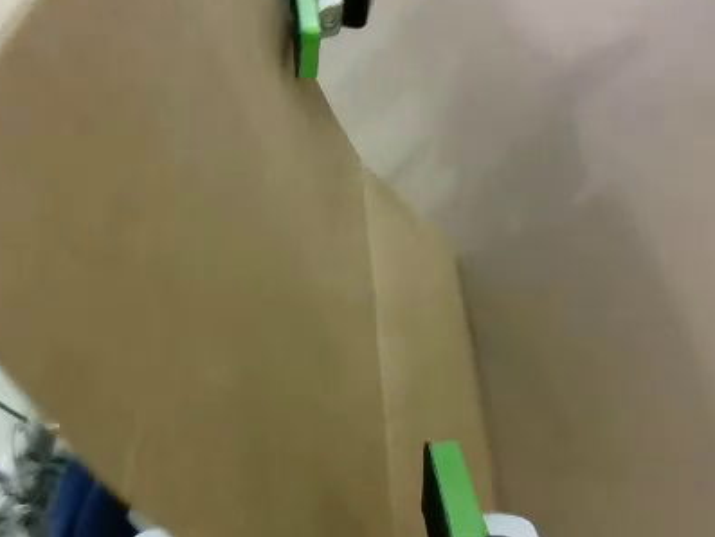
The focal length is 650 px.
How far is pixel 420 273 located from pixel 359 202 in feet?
0.183

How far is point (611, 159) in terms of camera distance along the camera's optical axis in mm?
328

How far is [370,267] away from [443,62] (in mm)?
294

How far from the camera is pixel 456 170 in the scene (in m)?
0.414

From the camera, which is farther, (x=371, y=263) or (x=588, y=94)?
(x=588, y=94)

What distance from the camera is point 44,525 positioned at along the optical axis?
2.463 ft

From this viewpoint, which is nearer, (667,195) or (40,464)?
(667,195)

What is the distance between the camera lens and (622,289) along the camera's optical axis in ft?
0.927

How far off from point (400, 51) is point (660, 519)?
1.479ft

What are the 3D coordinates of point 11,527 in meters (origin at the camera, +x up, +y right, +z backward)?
(-0.384, -0.513, -0.823)

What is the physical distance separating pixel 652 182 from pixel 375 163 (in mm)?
228

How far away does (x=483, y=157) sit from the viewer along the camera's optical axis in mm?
401

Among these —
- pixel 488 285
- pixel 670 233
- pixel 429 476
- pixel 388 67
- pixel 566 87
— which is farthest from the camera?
pixel 388 67

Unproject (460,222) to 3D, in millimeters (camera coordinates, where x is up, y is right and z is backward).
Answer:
(27, 61, -385)

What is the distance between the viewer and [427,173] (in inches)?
16.94

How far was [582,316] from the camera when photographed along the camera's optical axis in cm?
29.0

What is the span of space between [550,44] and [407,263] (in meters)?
0.219

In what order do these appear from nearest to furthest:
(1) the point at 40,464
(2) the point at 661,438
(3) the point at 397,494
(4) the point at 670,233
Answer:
(3) the point at 397,494
(2) the point at 661,438
(4) the point at 670,233
(1) the point at 40,464

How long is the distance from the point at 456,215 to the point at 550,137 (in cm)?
7.3

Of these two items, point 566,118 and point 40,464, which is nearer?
point 566,118

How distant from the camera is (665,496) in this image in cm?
21.8

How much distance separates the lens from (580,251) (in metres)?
0.311

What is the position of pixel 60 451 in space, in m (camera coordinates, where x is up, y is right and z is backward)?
(-0.249, -0.405, -0.804)
